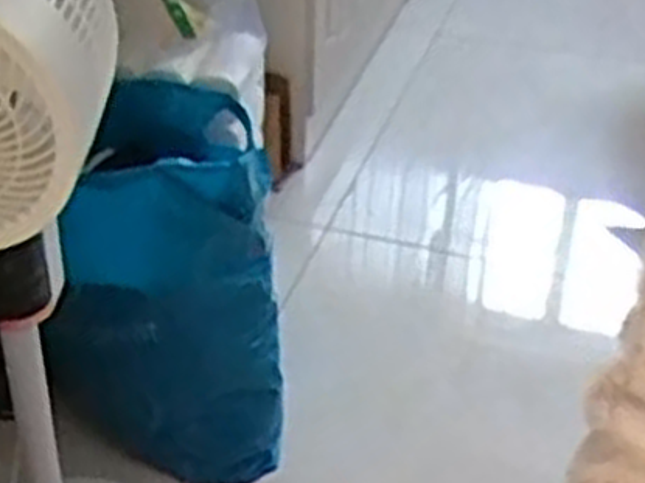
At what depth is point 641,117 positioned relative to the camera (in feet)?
8.57

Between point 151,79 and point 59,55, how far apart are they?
2.307 feet

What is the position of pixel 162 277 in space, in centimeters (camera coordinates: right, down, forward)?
(-20.6, 4.6, 151.5)

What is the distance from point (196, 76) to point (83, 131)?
744 millimetres

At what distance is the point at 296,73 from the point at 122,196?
88.3 cm

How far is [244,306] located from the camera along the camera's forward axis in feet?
5.22

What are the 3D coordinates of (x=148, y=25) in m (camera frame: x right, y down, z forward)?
(-0.250, -0.311, 1.694)

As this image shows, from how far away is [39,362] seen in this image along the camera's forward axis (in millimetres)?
1448

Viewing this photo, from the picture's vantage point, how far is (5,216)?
0.97m

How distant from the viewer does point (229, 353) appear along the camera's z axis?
1588 millimetres

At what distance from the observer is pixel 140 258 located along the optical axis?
148.2cm

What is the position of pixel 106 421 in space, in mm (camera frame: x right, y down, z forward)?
(-280, 235, 1517)

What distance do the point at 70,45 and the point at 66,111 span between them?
59mm

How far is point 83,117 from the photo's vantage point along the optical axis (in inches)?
38.23

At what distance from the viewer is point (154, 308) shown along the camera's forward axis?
60.14 inches

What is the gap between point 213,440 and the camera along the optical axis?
159.0 centimetres

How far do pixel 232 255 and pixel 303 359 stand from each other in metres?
0.47

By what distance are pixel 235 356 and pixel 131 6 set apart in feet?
1.72
